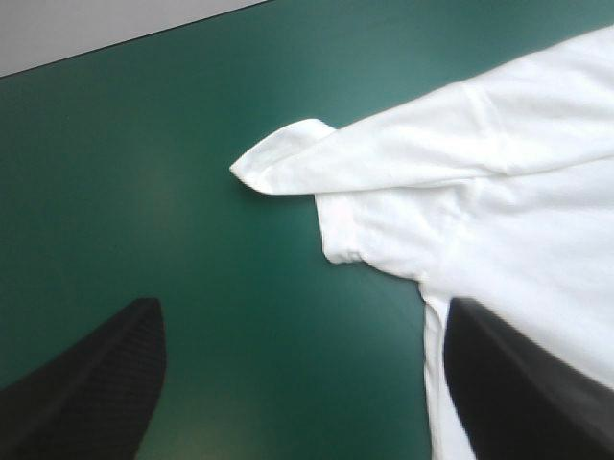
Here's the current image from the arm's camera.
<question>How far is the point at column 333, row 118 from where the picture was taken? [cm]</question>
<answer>36.4</answer>
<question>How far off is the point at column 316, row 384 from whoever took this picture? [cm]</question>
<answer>30.7</answer>
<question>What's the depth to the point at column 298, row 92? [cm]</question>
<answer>37.7</answer>
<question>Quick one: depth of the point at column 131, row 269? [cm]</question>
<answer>36.0</answer>
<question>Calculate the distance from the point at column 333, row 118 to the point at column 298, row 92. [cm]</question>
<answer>3.8</answer>
